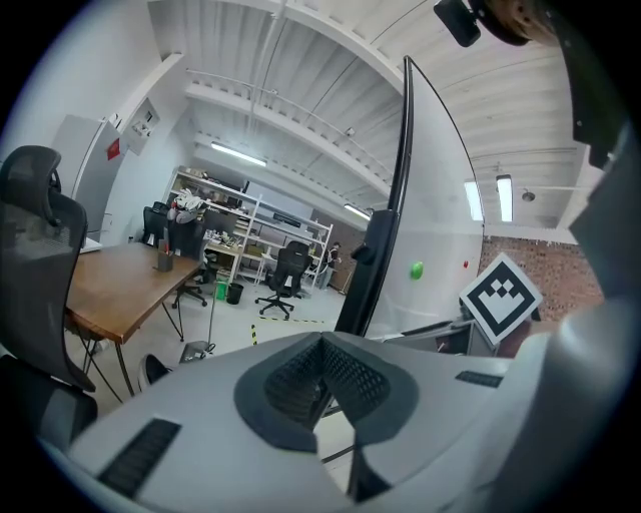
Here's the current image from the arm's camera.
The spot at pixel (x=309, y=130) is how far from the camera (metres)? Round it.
2.4
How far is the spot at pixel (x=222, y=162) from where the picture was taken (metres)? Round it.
3.7
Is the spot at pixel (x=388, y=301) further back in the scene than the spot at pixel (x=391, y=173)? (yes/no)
no
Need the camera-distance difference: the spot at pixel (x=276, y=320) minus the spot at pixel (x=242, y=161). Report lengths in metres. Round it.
-1.4
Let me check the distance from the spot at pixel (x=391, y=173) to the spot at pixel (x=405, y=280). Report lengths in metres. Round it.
3.6
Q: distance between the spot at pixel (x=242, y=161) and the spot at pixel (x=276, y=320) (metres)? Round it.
4.6
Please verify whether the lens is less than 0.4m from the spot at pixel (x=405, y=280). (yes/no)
yes
